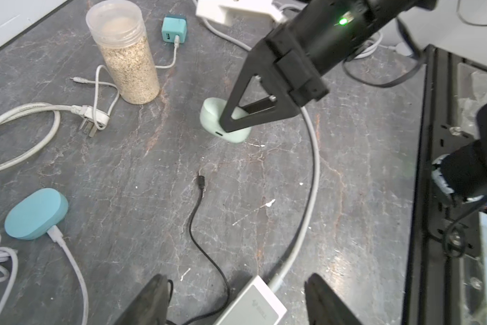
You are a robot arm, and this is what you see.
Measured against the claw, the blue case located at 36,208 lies left.
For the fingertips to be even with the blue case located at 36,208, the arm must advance 152 millimetres.
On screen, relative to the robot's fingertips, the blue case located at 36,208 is higher.
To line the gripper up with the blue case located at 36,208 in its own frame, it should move 229 millimetres left and 95 millimetres down.
